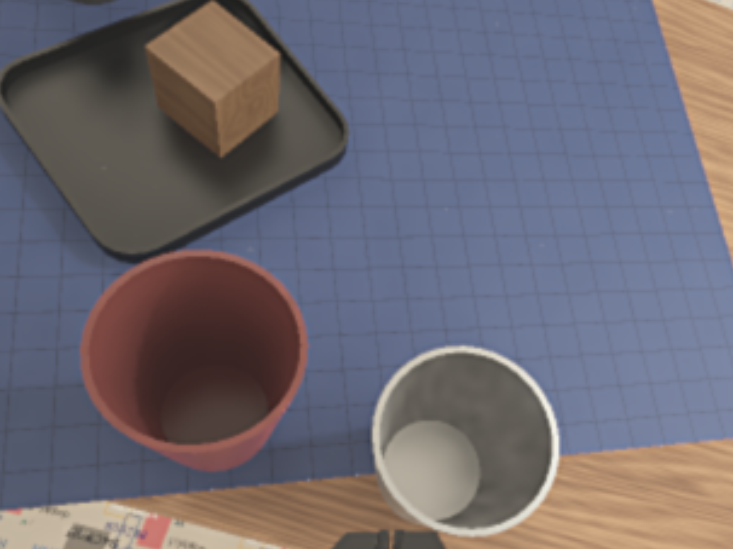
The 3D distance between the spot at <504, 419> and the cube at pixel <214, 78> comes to 24.8 cm.
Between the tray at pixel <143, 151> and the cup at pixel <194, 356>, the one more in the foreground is the cup.
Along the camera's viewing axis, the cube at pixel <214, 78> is 41.8 cm out.
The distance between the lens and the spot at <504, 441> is 36.2 cm.
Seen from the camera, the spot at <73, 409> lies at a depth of 38.1 cm.
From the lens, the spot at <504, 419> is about 35.8 cm away.
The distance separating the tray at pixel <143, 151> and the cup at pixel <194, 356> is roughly 14.2 cm.
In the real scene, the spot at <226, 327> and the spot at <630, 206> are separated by 29.5 cm, point to point.
